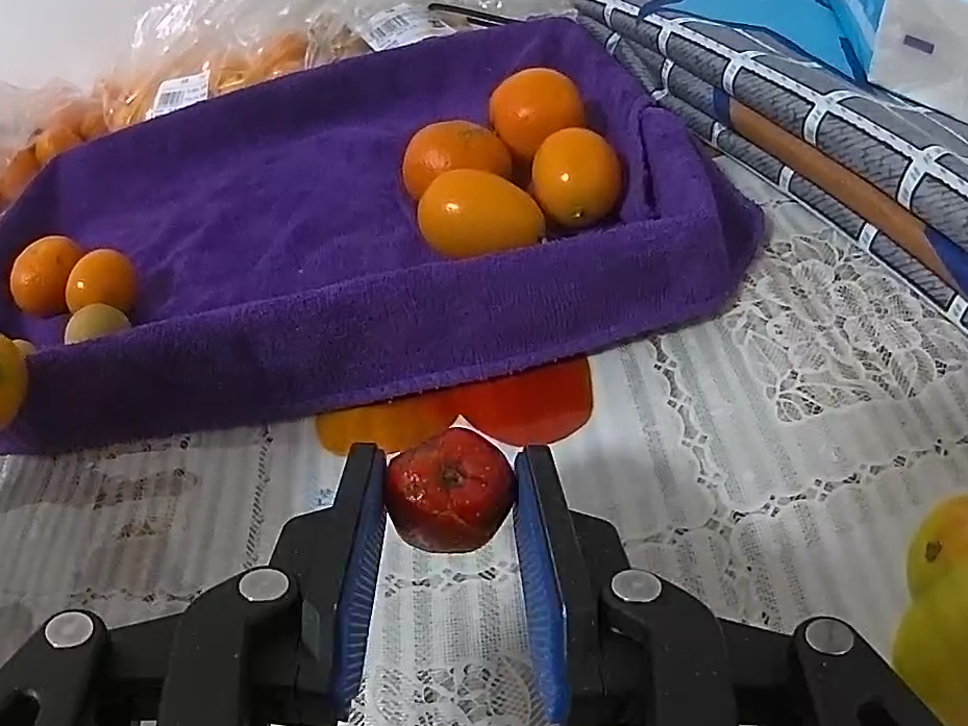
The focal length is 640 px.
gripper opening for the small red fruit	2.4cm
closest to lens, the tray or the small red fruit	The small red fruit
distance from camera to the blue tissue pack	19.1cm
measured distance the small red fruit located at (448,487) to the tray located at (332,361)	8.2cm
